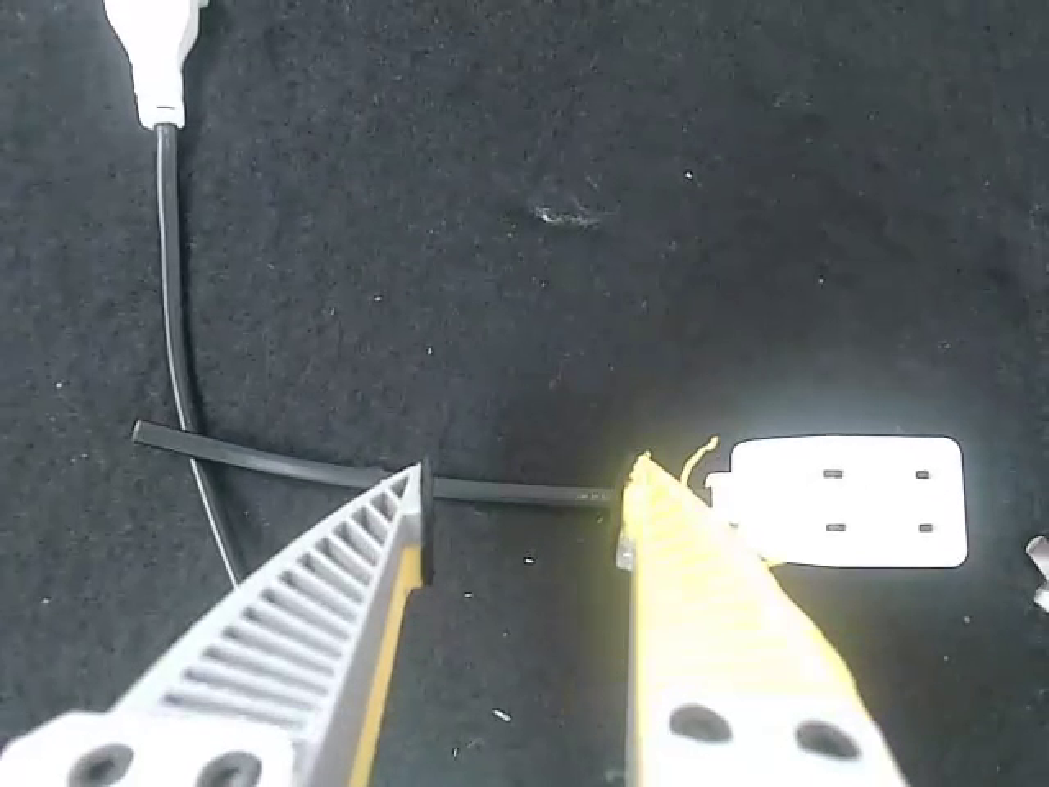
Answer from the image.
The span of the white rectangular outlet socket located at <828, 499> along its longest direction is 5 centimetres.
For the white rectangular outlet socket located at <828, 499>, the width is 3 centimetres.
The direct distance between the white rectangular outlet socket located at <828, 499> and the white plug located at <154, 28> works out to 19 centimetres.
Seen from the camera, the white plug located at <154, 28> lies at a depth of 18 centimetres.
